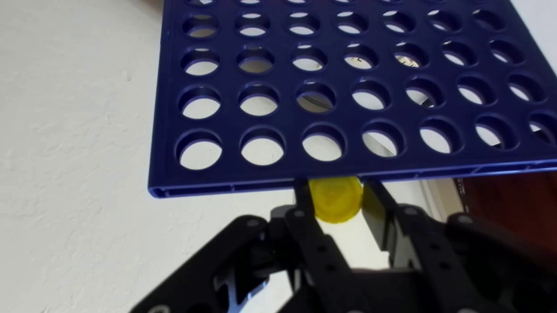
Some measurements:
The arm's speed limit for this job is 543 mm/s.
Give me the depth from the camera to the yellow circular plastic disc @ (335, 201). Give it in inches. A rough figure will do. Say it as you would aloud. Six inches.
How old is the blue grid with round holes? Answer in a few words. Can't tell from the photo.
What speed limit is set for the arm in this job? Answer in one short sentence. The arm's speed limit is 543 mm/s.
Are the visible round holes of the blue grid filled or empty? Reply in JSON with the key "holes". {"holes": "empty"}
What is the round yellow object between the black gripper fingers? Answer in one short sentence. It is a yellow game disc.
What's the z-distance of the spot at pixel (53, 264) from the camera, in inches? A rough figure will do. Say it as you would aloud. Eight inches.
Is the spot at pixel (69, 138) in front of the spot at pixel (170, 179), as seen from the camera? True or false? False.
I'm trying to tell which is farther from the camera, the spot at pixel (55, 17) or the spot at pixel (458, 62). The spot at pixel (55, 17).
